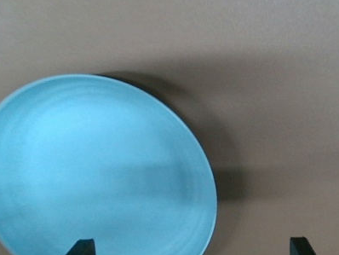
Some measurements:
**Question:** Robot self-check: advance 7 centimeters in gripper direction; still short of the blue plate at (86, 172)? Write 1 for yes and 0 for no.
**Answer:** 1

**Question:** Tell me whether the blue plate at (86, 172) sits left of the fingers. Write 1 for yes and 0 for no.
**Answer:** 1

